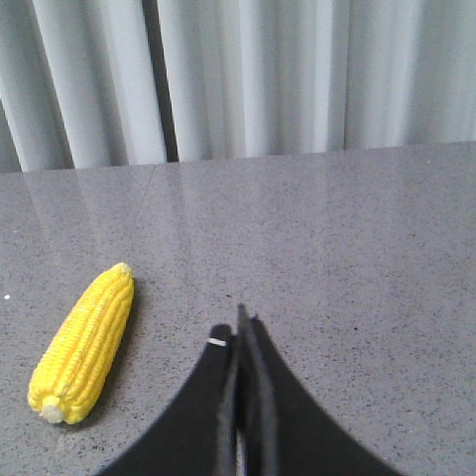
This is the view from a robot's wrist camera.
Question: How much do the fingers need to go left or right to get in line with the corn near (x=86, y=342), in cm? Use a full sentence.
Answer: I need to move sideways to line up with the corn near (x=86, y=342), and the move is 11.6 cm to the left.

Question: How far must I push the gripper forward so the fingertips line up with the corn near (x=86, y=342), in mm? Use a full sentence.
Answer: Depth-wise, along the approach, the corn near (x=86, y=342) lies in front of the fingers by 225 mm.

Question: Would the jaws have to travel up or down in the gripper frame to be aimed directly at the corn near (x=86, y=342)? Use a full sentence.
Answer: For pointing at the corn near (x=86, y=342), the required vertical shift in the tool frame is down.

